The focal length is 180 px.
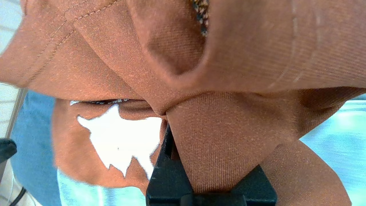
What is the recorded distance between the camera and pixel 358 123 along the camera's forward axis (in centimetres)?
15.6

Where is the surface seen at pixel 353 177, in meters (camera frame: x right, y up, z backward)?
(0.150, -0.065, -0.162)

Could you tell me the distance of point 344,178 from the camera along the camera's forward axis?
16.4 cm

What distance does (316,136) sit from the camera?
0.17 meters

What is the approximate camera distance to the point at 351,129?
0.520 feet

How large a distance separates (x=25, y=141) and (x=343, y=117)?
423 mm

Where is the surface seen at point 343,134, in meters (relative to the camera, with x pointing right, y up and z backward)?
(0.140, -0.027, -0.160)

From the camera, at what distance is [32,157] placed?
288 mm

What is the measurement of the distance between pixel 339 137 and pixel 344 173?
0.03m

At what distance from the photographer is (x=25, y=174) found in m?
0.30

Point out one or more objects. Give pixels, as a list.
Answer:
- brown cloth (228, 129)

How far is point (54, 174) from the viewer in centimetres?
26.1

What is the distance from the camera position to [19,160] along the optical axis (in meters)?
0.31
